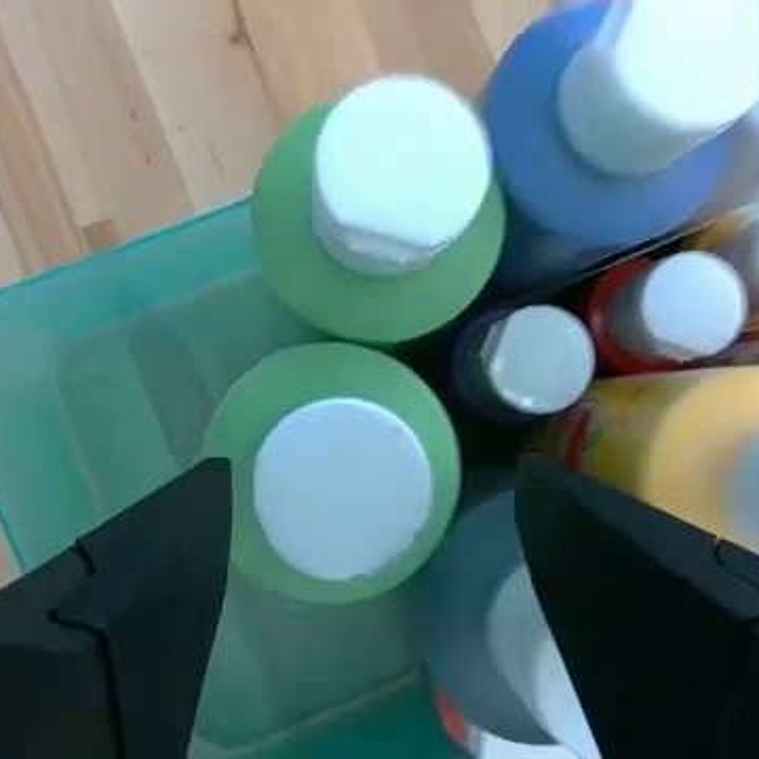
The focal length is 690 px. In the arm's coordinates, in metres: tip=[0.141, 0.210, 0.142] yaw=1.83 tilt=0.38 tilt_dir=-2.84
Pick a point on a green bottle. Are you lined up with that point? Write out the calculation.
Green bottle: pixel (334, 475)
Going straight down, the gripper lands at: (390, 490)
Offset right in the picture ≈ -0.010 m
Offset up in the picture ≈ 0.003 m
Picture right, in the arm's axes = (cos(yaw), sin(yaw)) = (cos(1.83), sin(1.83)) = (-0.256, 0.967)
Picture up, in the arm's axes = (-sin(yaw), cos(yaw)) = (-0.967, -0.256)
Move = offset right × picture right + offset up × picture up = -0.010 × (-0.256, 0.967) + 0.003 × (-0.967, -0.256) = (0.000, -0.010) m
Goal = tip + move = (0.141, 0.210) + (0.000, -0.010) = (0.141, 0.200) m
Length of the move = √(0.000² + (-0.010)²) = 0.010 m
Lined up (within 0.02 m)? 0.010 < 0.02, so yes
